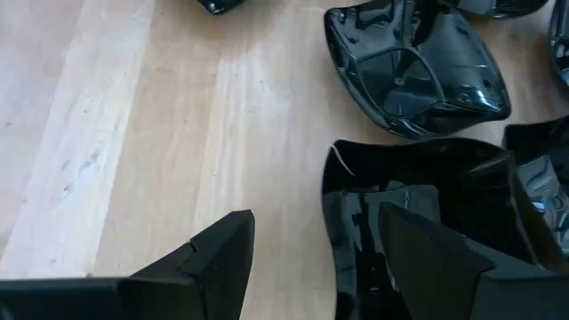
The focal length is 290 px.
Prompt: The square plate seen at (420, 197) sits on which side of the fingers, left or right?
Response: right

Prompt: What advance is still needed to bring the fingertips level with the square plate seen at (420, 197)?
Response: approx. 1.7 inches

